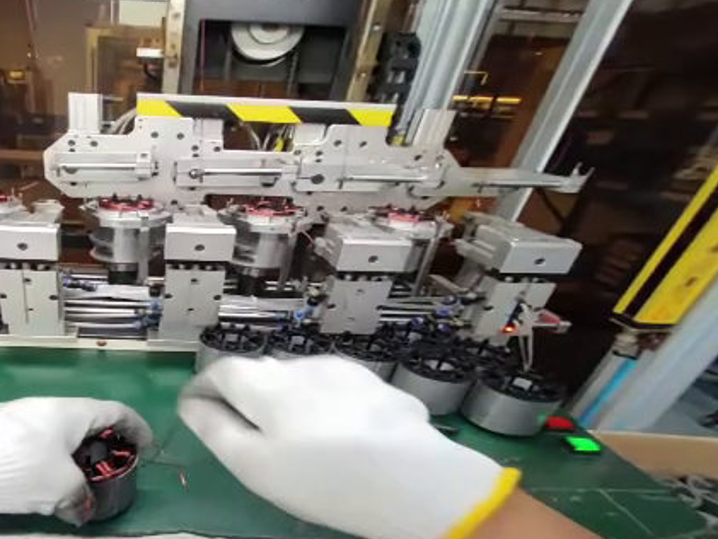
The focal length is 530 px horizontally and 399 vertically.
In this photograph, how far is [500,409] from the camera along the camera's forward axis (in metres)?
0.517

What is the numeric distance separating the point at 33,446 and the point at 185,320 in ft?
0.934

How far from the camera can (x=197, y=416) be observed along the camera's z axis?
216 millimetres

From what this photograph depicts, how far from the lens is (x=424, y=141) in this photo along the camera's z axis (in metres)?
0.791

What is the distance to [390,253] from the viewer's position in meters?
0.533

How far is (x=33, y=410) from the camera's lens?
0.239 m

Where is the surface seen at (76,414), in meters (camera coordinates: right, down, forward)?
(-0.152, 0.105, 0.260)

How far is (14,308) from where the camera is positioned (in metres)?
0.432

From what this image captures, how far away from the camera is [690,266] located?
0.573m

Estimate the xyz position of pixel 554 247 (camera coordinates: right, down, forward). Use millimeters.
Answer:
(159, -19, 580)

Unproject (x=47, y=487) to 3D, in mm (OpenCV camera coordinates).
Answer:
(-146, 141, 215)

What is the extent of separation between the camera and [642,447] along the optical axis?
2.217 ft

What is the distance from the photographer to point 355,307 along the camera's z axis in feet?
1.781
